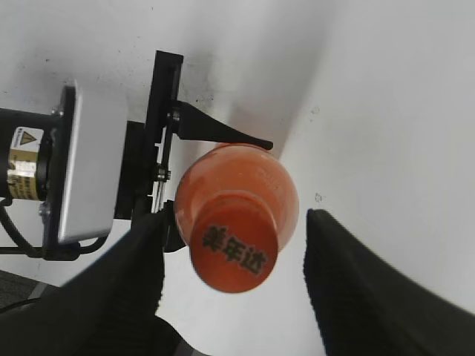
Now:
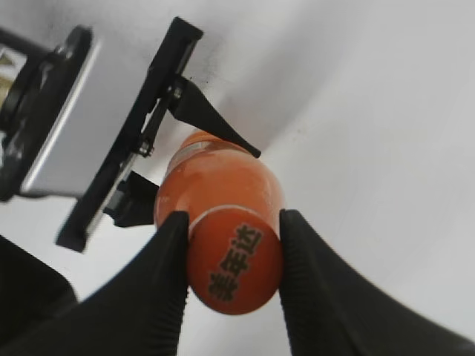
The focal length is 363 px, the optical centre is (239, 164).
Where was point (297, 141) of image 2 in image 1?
[312, 122]
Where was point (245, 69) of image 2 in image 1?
[241, 74]
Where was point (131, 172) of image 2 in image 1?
[167, 200]
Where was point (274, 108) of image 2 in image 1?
[281, 99]
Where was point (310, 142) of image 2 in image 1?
[326, 119]
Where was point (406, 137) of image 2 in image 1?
[420, 80]
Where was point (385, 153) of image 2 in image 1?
[404, 103]
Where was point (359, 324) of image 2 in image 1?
on the gripper
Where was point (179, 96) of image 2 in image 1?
[178, 118]
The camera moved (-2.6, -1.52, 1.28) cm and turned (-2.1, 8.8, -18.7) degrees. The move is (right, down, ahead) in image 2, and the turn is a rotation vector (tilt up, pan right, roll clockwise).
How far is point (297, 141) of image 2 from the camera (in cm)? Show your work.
Same point in image 1: (312, 122)
Lens distortion: small
With the camera's turn undone = (312, 122) rotated by (2.1, -8.8, 18.7) degrees = (268, 126)
Parallax in x = 268 - 297 = -29 px
Pixels from centre = 268 - 239 = 29 px
Depth = (focal length * move right - pixels from centre * move ahead) / parallax = (363 * (-2.6) - 29 * 1.28) / (-29) = (-943.8 - 37.12) / (-29) = -980.92 / (-29) = 33.8 cm
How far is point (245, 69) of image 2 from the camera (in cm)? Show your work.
Same point in image 1: (241, 74)
Lens distortion: small
With the camera's turn undone = (241, 74) rotated by (2.1, -8.8, 18.7) degrees = (217, 56)
Parallax in x = 217 - 245 = -28 px
Pixels from centre = 217 - 239 = -22 px
Depth = (focal length * move right - pixels from centre * move ahead) / parallax = (363 * (-2.6) - (-22) * 1.28) / (-28) = (-943.8 - (-28.16)) / (-28) = -915.64 / (-28) = 32.7 cm
